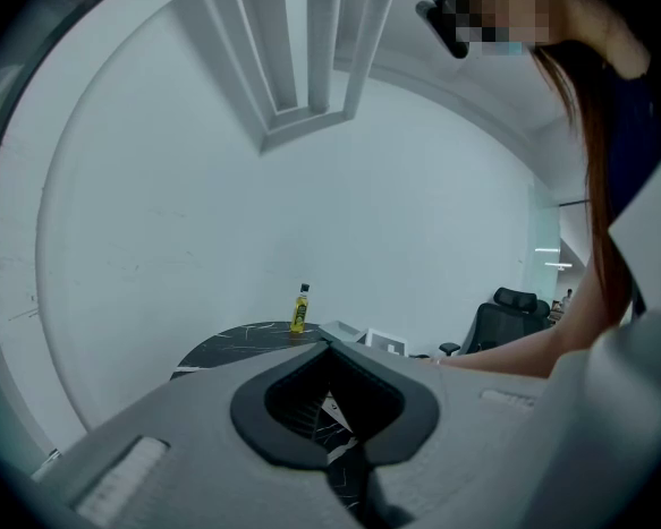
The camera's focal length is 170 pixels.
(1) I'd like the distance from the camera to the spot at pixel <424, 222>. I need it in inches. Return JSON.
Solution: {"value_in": 40.4}
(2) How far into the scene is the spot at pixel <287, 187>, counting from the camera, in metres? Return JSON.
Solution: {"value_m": 0.977}
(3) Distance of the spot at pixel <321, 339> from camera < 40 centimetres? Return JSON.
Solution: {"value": false}
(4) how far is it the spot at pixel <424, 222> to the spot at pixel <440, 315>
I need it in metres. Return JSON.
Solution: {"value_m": 0.663}
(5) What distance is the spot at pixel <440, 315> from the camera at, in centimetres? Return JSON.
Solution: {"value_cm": 107.5}
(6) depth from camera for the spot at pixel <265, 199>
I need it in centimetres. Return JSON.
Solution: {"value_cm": 97.6}
